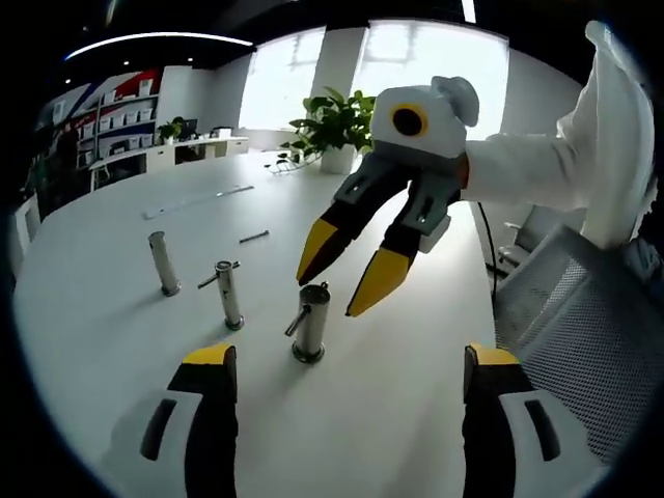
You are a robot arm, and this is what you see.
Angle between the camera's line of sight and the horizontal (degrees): 30
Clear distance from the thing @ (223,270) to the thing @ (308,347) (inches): 2.1
